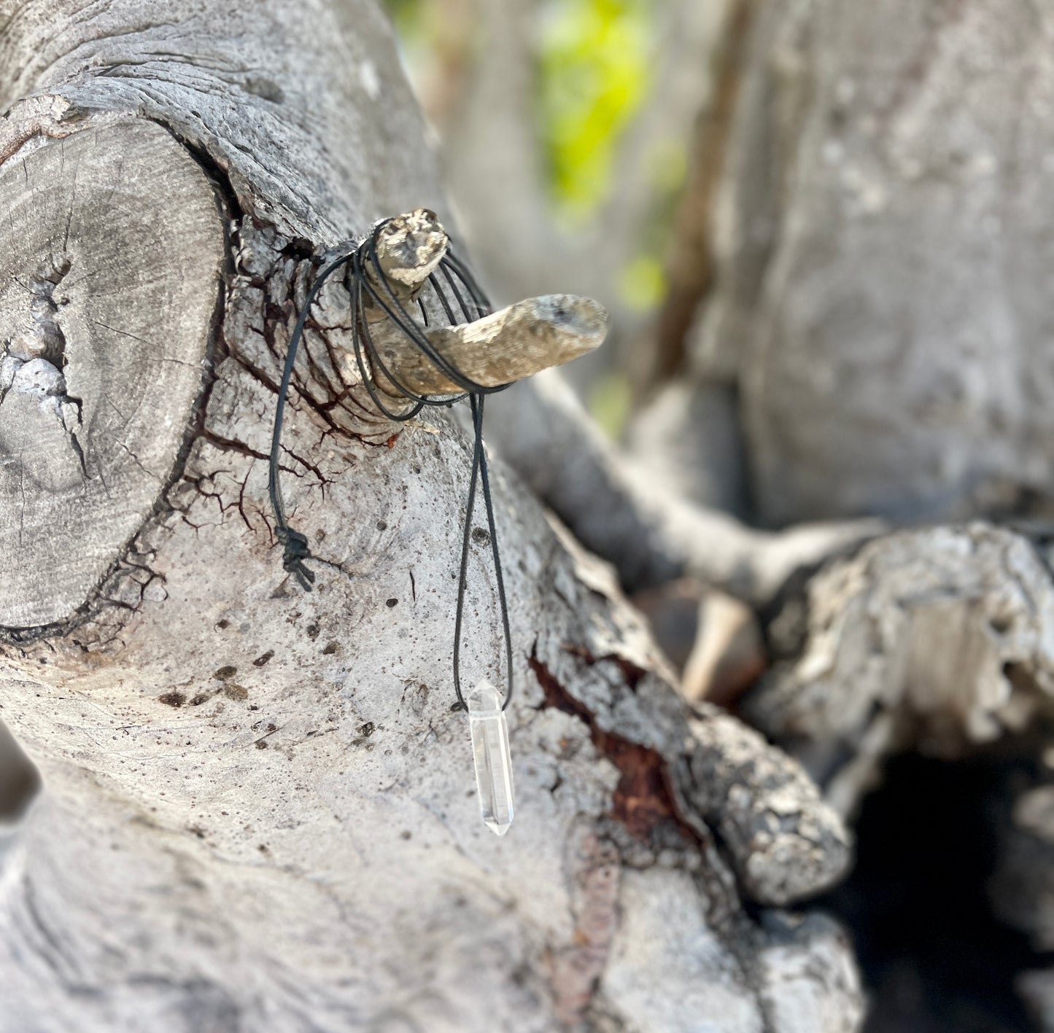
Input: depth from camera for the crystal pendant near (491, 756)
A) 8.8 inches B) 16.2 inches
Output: B
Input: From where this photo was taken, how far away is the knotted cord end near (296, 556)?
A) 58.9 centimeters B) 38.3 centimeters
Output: B
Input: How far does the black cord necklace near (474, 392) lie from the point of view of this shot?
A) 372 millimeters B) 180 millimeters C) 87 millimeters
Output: A
